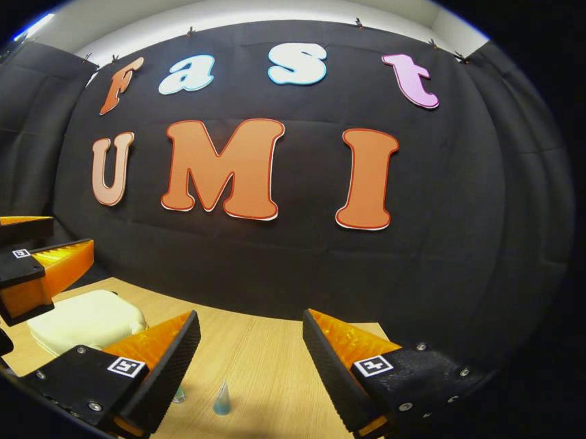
Query: What's nearer the camera in this picture, pixel [279, 380] or pixel [106, 77]?
Result: Pixel [279, 380].
Query: what depth is pixel [220, 325] at
Result: About 58.0 centimeters.
Query: Say the depth of pixel [191, 222].
Result: About 59.6 centimeters.
Query: Give me the depth of pixel [251, 233].
Result: About 58.7 centimeters.
Query: How far off is pixel [298, 205] from whoever took this picture?
Result: About 56.3 centimeters.
